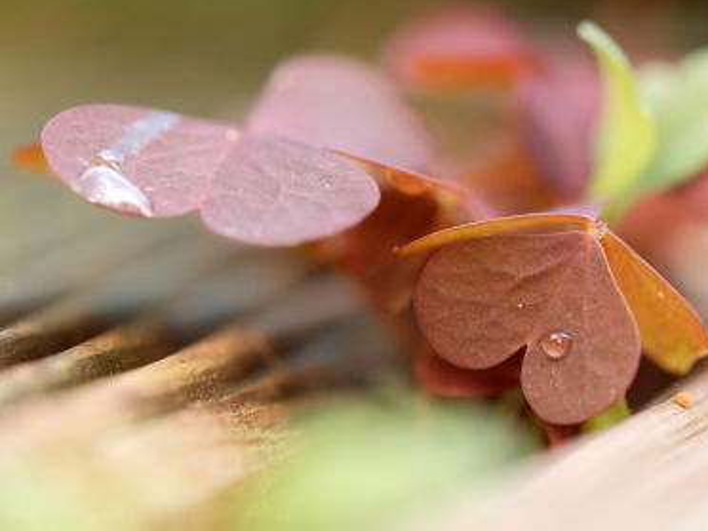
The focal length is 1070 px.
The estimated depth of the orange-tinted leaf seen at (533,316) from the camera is 2 inches.
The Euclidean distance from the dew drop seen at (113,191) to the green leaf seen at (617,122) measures 1 inch.
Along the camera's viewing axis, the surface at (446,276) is 2 inches out.
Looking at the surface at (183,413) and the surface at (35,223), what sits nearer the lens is the surface at (183,413).
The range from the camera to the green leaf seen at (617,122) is 2 inches.
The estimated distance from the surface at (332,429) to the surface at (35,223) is 1 inch.
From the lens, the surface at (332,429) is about 2 inches away.
